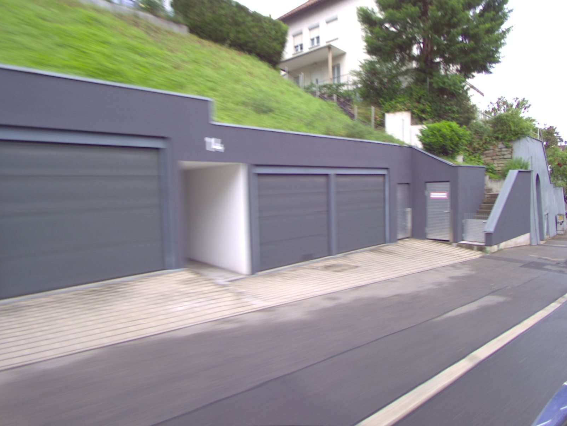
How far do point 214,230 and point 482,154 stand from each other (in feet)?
38.0

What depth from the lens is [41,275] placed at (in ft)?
18.3

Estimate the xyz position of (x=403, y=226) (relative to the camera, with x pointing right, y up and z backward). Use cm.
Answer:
(429, -47, -1242)

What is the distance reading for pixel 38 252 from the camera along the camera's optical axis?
5531 mm

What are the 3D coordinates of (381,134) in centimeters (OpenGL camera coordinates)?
(337, 259, -1190)

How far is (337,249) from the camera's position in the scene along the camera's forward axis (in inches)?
396

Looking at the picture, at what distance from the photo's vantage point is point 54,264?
5663 mm

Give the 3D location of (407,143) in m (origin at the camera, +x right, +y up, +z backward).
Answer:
(4.33, 2.34, -12.14)

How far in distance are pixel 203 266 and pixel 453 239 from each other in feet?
26.7

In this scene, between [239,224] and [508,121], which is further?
[508,121]

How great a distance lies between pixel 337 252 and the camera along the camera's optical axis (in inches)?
396

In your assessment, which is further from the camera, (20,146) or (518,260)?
(518,260)

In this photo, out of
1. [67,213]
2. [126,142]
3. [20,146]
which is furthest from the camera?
[126,142]

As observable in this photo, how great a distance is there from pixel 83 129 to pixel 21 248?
1994 millimetres

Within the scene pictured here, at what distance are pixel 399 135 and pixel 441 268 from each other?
7791 millimetres

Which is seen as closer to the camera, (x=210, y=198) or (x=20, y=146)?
(x=20, y=146)

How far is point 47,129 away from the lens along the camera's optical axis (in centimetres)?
550

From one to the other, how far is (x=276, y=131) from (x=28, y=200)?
5003mm

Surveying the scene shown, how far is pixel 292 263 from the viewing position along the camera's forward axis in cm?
894

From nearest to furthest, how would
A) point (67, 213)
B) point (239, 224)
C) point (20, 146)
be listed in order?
1. point (20, 146)
2. point (67, 213)
3. point (239, 224)

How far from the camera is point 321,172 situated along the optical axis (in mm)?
9611

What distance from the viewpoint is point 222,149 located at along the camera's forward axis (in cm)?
745

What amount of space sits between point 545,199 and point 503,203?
6192 mm
